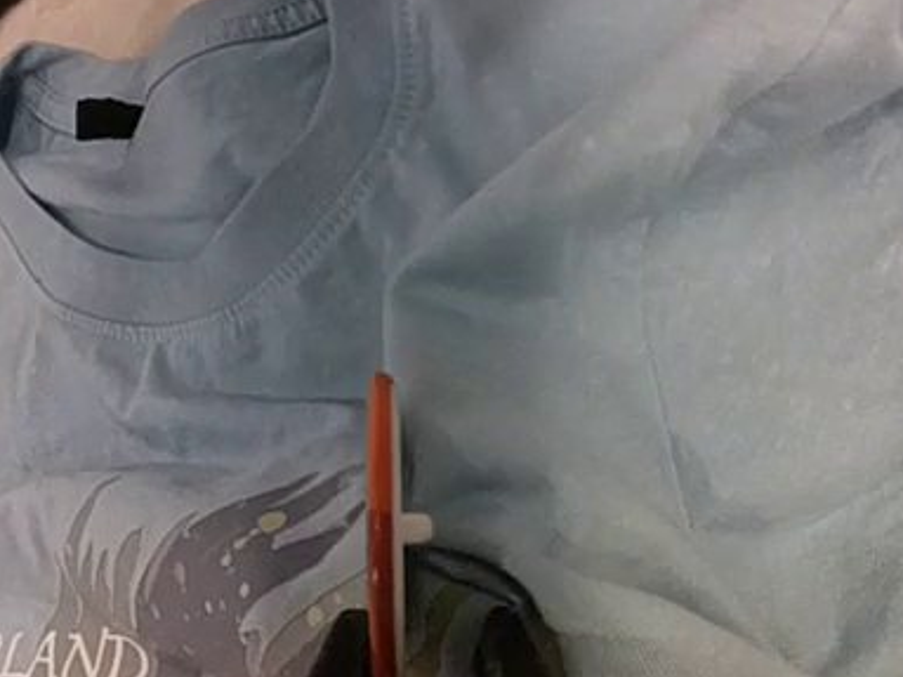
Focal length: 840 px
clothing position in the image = (x=722, y=253)
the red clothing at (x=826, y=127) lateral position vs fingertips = not visible
